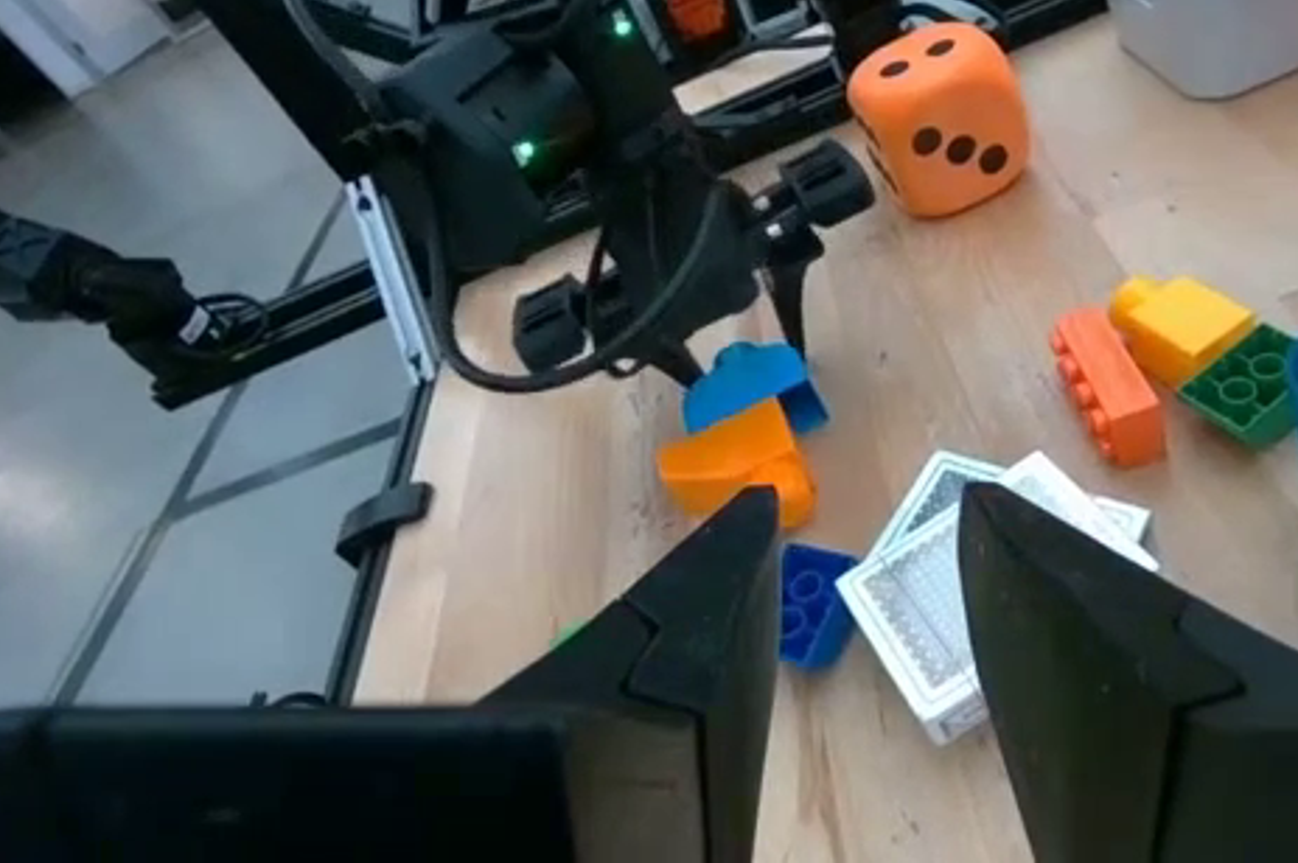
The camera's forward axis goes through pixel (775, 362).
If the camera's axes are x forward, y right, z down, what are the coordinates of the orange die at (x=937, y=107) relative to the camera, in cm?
(47.8, 8.5, -13.6)

